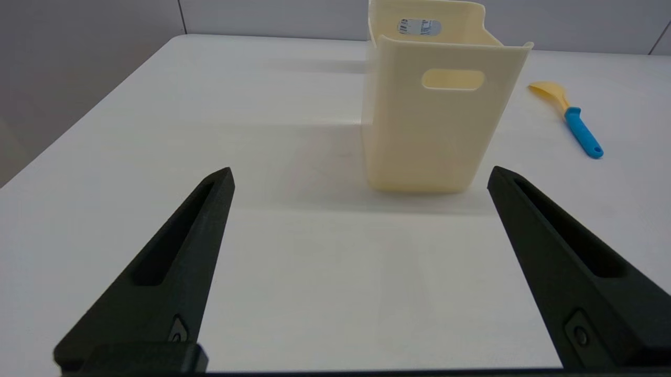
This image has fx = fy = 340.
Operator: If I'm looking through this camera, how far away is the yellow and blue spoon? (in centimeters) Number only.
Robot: 44.3
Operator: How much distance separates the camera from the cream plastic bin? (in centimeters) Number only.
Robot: 22.8
